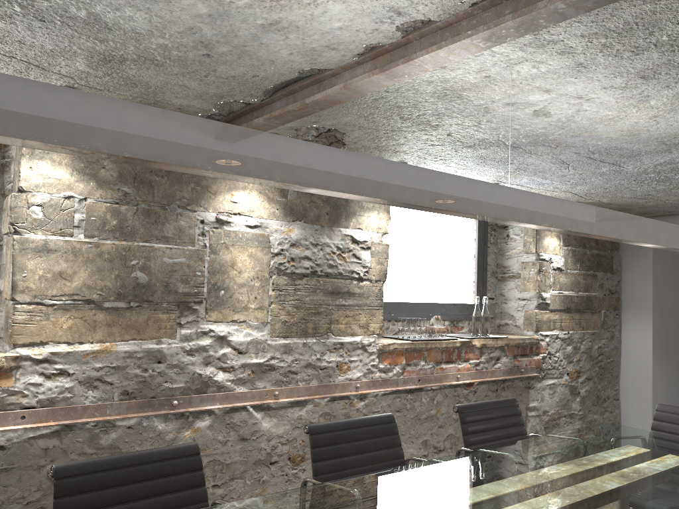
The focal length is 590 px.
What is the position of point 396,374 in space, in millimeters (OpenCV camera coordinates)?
(359, 749, 3677)

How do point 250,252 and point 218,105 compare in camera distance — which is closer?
point 218,105

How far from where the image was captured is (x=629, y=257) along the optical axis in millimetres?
5454

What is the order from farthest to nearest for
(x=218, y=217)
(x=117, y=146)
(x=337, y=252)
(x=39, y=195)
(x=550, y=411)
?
(x=550, y=411) > (x=337, y=252) > (x=218, y=217) > (x=39, y=195) > (x=117, y=146)

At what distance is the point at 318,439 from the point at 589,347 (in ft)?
11.7

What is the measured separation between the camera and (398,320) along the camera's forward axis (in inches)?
154

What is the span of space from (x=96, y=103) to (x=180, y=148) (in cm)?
18

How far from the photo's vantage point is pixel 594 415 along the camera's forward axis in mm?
5116

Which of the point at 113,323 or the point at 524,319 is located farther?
the point at 524,319

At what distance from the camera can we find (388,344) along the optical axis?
11.9 feet

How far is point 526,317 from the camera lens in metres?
4.71

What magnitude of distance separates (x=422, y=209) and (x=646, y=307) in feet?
14.4

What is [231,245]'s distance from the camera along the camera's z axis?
3009mm

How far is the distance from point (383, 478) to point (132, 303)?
4.50 feet

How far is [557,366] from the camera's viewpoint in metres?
4.79

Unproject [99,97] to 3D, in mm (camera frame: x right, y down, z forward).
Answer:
(-466, -305, 1143)

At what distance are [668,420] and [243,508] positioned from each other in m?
2.38

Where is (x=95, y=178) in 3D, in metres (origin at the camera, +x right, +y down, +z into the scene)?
(-1.08, -0.34, 2.61)

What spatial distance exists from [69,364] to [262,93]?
1410 millimetres

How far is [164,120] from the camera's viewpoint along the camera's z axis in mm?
1223

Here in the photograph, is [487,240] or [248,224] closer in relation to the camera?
[248,224]

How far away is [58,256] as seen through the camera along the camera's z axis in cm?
250

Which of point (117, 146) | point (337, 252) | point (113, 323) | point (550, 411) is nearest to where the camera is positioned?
point (117, 146)
